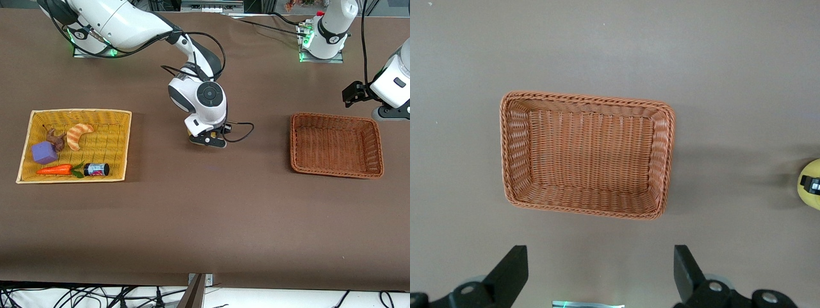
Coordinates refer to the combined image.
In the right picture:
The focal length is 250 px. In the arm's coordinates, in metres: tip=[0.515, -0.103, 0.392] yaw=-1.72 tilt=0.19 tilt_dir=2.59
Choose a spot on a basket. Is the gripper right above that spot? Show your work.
Basket: at (586, 154)
Spot straight below the gripper: (625, 138)
Offset right in the image ≈ -0.087 m
Offset up in the image ≈ -0.035 m
Image right, in the arm's axes = (cos(yaw), sin(yaw)) = (cos(-1.72), sin(-1.72)) = (-0.149, -0.989)
Image up, in the arm's axes = (-sin(yaw), cos(yaw)) = (0.989, -0.149)
Move = offset right * image right + offset up * image up = -0.087 * (-0.149, -0.989) + (-0.035) * (0.989, -0.149) = (-0.022, 0.091) m
Target = tip + move = (0.515, -0.103) + (-0.022, 0.091) = (0.493, -0.012) m
Distance to move = sqrt((-0.022)^2 + 0.091^2) = 0.094 m
Lined up (within 0.02 m)? 0.094 >= 0.02, so no
